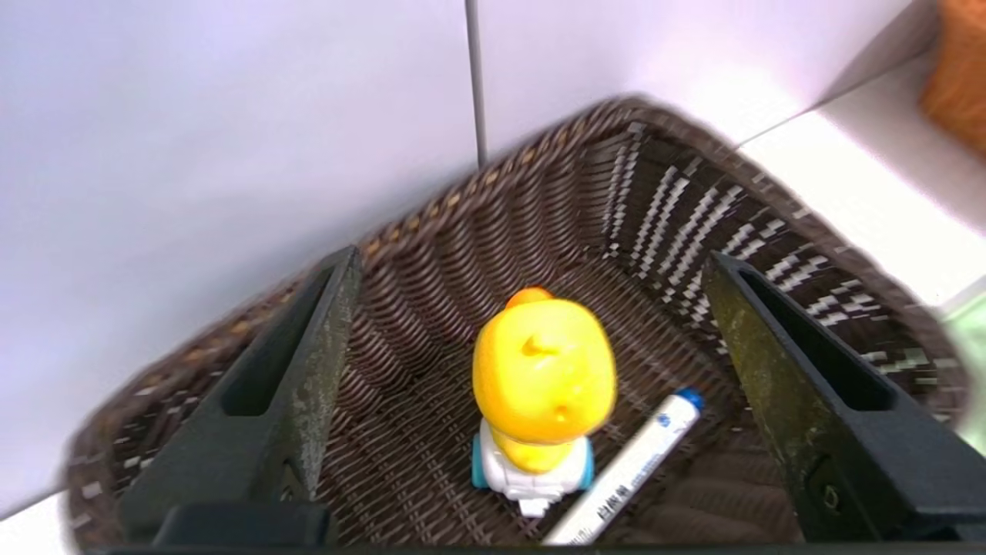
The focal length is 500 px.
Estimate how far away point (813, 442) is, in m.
0.082
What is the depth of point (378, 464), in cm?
26.7
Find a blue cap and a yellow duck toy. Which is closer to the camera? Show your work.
Blue cap: at (686, 394), depth ~ 24.8 cm
Yellow duck toy: at (542, 357), depth ~ 16.0 cm
Depths: 16.0 < 24.8
Closer: yellow duck toy
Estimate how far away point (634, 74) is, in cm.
25.4
